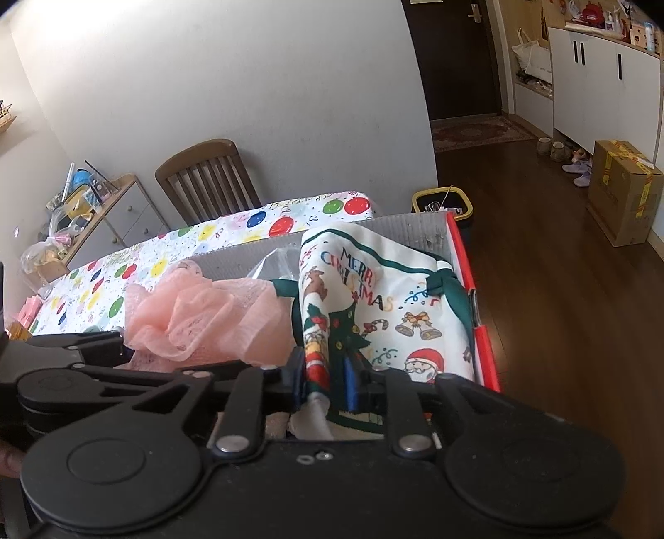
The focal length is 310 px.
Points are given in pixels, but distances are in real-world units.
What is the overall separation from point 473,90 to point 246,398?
118.61 inches

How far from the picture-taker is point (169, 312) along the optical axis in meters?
0.163

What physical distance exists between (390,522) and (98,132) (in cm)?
159.9

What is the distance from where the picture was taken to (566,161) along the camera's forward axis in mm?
1534

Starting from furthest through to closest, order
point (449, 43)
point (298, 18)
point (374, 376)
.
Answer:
point (449, 43) > point (298, 18) > point (374, 376)

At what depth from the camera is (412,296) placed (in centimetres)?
19.7

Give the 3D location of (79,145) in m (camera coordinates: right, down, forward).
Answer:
(-1.192, -0.668, 1.026)

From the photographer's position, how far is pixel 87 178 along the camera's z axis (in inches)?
42.41

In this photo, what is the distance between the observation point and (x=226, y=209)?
4.224 feet

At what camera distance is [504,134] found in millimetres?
1985

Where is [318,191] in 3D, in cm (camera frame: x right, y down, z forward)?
(-3.2, -39.0, 127.7)

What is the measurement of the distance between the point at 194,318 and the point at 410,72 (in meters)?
1.141

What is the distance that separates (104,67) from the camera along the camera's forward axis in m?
0.787

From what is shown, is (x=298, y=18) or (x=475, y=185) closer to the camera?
(x=298, y=18)

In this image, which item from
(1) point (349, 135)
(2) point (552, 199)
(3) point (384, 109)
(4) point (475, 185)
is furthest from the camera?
(4) point (475, 185)

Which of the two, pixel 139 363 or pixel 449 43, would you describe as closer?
pixel 139 363

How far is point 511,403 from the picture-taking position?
0.069 metres

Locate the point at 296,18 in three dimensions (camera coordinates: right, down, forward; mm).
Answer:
(-98, -907, 761)

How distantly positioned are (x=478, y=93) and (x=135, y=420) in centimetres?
306.6

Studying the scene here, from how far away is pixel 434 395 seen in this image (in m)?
0.084

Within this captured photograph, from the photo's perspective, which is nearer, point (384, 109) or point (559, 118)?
point (384, 109)

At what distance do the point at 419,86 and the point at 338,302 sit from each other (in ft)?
3.676

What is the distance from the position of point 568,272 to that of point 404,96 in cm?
101.2
